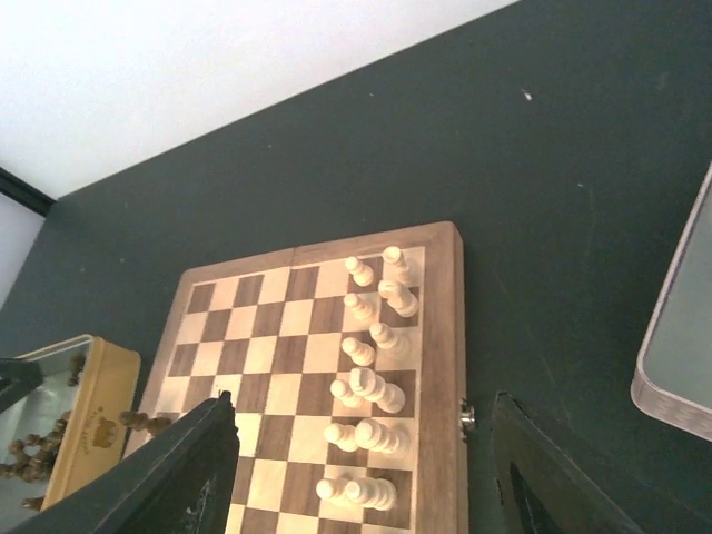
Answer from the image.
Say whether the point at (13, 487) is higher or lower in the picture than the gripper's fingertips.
lower

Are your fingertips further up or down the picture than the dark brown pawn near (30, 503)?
up

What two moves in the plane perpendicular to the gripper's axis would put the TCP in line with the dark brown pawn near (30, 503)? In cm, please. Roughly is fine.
left 29, down 28

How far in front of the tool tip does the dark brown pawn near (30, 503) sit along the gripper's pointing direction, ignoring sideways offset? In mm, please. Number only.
174

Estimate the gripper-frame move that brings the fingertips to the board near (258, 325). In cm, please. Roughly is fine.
left 9, down 13, forward 24

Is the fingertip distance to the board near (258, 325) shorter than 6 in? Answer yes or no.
no

